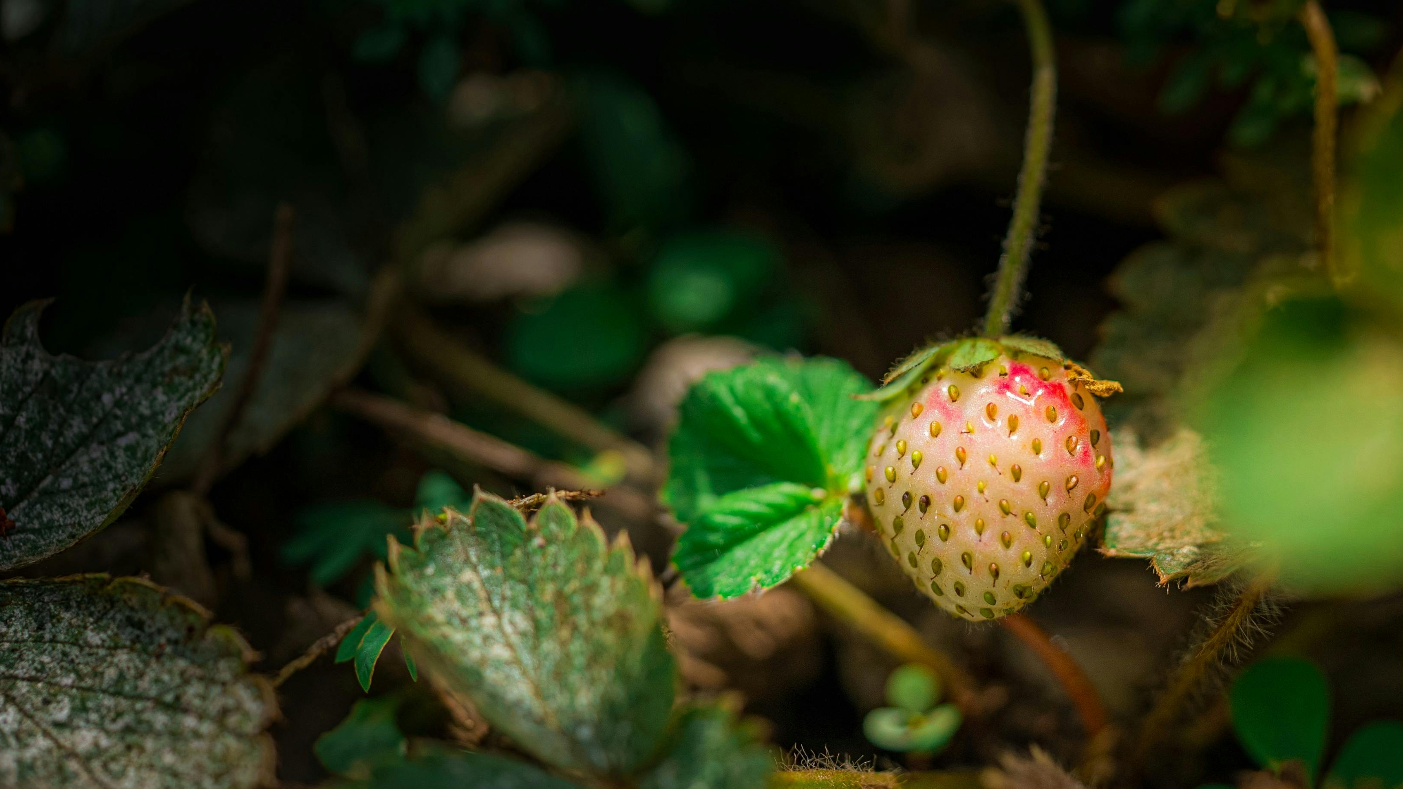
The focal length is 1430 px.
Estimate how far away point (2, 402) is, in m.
0.134
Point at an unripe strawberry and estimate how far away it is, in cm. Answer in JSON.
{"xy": [988, 475], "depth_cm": 12.3}
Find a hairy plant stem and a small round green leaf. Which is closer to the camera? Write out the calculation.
Hairy plant stem: at (1325, 128), depth: about 14.7 cm
Small round green leaf: at (537, 630), depth: about 11.9 cm
Comparison: 11.9 < 14.7
Closer to the camera: small round green leaf
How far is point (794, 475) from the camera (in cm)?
14.1
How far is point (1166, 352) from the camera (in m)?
0.162
